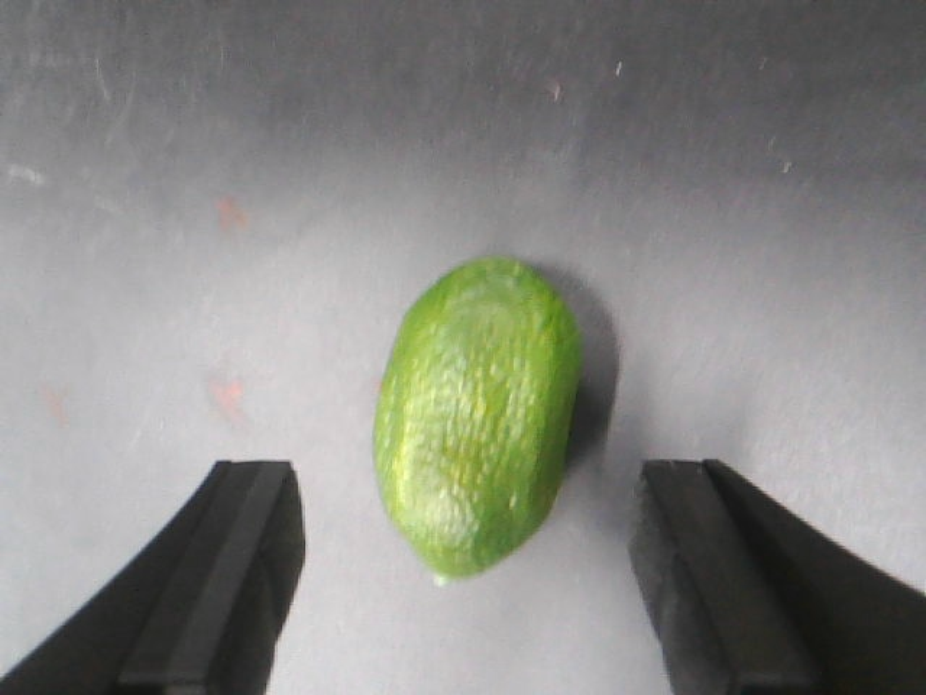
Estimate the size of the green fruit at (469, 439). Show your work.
Physical size ~ 8.2 cm
Opposite edges: (447, 576), (500, 258)
Size in pixels = sqrt((500 - 447)**2 + (576 - 258)**2) = 322 px
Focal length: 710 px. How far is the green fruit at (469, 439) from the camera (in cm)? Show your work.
Distance = focal length * physical size / size in pixels = 710 * 8.2 / 322 = 18.1 cm
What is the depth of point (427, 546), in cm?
17.4
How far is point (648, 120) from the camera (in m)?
0.21
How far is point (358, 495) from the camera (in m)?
0.22
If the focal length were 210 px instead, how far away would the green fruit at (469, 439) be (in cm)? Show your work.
Distance = focal length * physical size / size in pixels = 210 * 8.2 / 322 = 5.3 cm
